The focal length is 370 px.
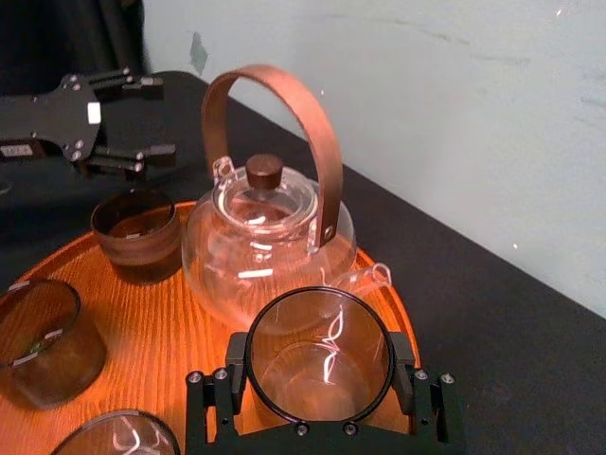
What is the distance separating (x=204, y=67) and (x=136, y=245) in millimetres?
545

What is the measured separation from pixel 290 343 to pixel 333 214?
0.285 feet

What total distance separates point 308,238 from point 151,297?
15.8 centimetres

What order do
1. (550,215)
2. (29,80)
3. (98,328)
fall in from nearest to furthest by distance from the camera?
(98,328) → (550,215) → (29,80)

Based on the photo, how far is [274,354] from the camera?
19.8 centimetres

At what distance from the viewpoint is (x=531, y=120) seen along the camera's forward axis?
313 mm

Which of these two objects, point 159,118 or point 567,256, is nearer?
point 567,256

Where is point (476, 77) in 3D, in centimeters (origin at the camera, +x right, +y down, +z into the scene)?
(15.4, -14.1, 33.3)

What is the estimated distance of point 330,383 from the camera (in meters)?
0.20

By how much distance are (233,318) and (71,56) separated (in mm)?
874

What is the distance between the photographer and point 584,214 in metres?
0.31

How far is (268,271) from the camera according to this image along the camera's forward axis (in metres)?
0.26

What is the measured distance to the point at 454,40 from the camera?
334mm

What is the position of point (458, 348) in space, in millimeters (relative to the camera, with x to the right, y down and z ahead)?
(125, 93, 301)

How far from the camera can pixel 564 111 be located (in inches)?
11.49

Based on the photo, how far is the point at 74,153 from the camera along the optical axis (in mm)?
275

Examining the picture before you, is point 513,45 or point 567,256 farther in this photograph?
point 567,256
